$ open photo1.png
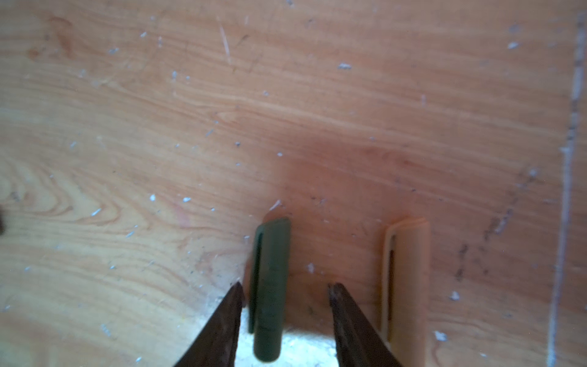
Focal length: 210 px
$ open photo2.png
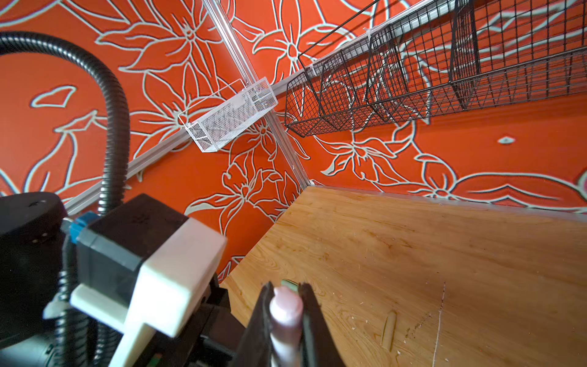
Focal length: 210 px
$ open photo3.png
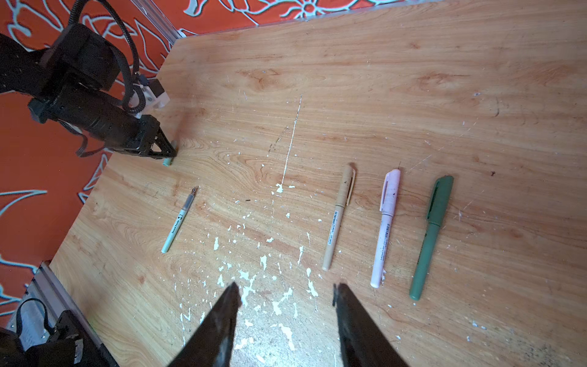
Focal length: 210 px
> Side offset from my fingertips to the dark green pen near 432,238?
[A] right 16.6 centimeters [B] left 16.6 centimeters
A
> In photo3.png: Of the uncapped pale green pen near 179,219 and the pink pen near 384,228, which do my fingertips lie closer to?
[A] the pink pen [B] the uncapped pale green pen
A
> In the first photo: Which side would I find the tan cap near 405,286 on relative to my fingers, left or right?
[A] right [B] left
A
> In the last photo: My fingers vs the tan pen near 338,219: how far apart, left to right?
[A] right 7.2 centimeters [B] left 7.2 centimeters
A
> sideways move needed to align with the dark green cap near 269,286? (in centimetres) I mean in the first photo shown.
left 0.6 centimeters
